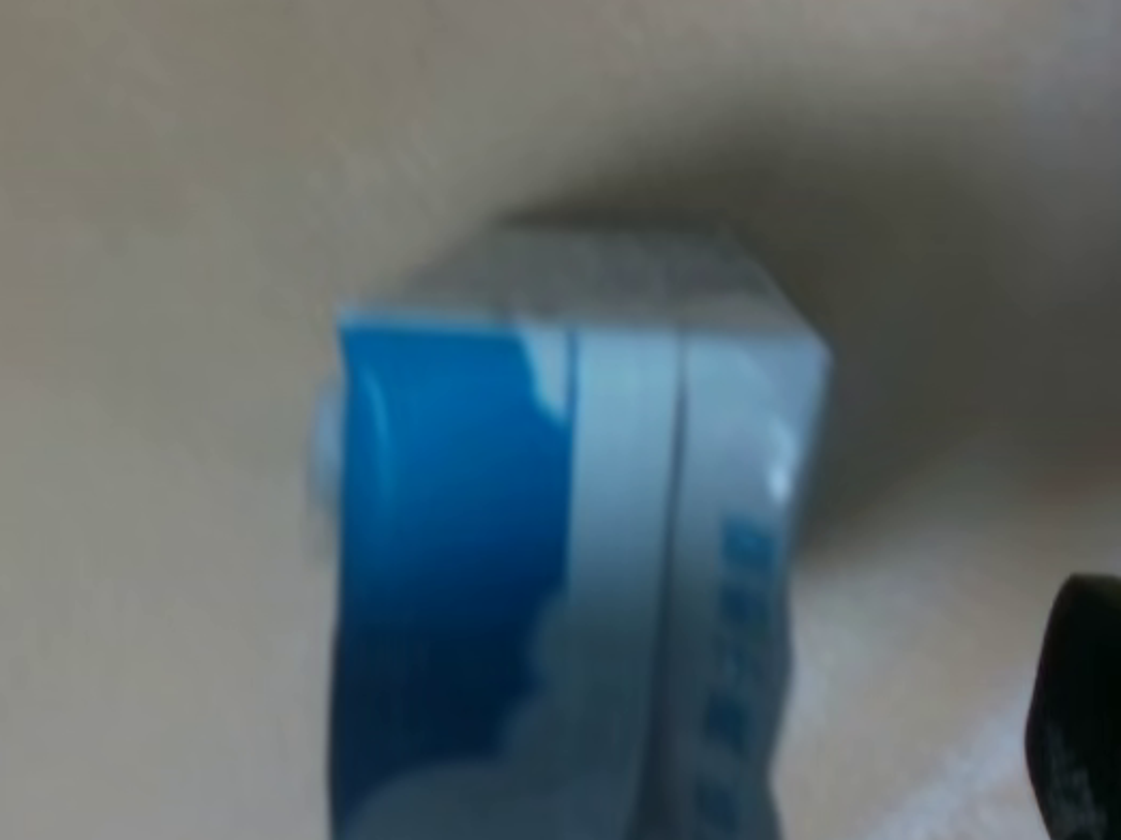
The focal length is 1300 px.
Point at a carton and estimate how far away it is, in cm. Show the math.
Position in the image: (564, 581)
Opposite edges: (339, 555), (787, 555)
Size in the image = 787 − 339 = 448 px
Physical size ≈ 3.8 cm
Distance from the camera = focal length × physical size / size in the image = 1300 × 3.8 / 448 = 11.0 cm
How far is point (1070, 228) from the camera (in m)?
0.20
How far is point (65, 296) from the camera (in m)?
0.22
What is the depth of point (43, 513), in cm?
22.4
